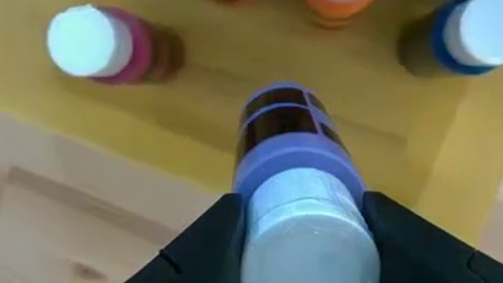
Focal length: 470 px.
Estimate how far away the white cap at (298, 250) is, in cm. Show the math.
Physical size ≈ 2.5 cm
Opposite edges: (244, 250), (376, 250)
Size in the image = 376 - 244 = 132 px
Distance from the camera = focal length × physical size / size in the image = 470 × 2.5 / 132 = 8.9 cm
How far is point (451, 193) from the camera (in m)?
0.27
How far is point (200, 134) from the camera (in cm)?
28.1
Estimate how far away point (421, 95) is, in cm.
26.8
